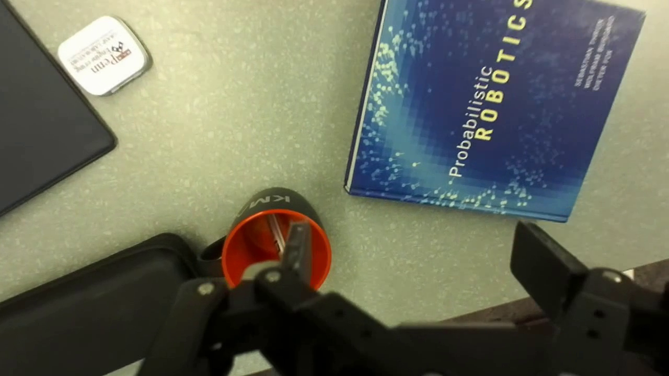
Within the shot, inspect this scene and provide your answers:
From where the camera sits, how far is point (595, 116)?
1.190ft

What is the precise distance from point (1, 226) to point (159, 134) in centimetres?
17.4

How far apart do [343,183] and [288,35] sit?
0.149m

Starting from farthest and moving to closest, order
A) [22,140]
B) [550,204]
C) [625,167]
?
[625,167] → [550,204] → [22,140]

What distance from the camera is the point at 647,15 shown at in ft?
1.243

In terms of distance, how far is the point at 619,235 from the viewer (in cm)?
45.3

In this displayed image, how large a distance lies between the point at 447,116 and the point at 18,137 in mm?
376

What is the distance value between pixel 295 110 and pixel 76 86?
188 millimetres

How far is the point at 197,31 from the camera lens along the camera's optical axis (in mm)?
331

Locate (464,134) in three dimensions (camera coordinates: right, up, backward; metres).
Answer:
(0.118, 0.050, -0.353)

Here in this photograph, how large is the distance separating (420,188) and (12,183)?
369 millimetres

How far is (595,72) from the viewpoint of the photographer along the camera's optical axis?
34.9 centimetres

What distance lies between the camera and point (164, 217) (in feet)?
1.244

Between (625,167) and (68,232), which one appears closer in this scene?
(68,232)

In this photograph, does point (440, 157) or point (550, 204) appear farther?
point (550, 204)

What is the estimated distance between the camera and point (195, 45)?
13.16 inches

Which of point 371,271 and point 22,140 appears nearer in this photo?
point 22,140

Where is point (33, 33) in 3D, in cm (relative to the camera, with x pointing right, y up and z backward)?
(-24.8, 12.8, -31.5)

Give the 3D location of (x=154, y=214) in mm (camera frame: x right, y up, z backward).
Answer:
(-178, -25, -377)

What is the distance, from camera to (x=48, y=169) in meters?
0.343

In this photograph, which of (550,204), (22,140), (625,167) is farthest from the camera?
(625,167)

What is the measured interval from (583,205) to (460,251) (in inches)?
5.85

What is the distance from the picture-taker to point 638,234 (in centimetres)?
45.7
